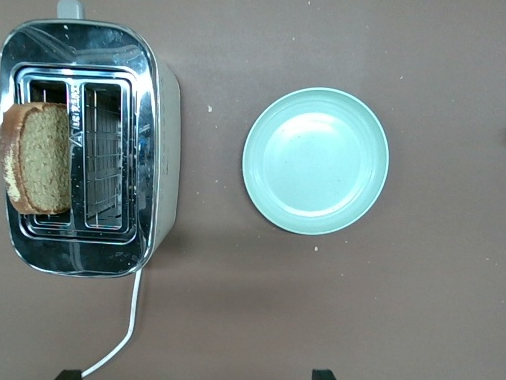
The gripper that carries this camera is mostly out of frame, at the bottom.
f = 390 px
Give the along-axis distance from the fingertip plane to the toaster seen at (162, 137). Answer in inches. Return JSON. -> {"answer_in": 9.2}
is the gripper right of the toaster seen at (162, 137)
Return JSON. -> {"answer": true}
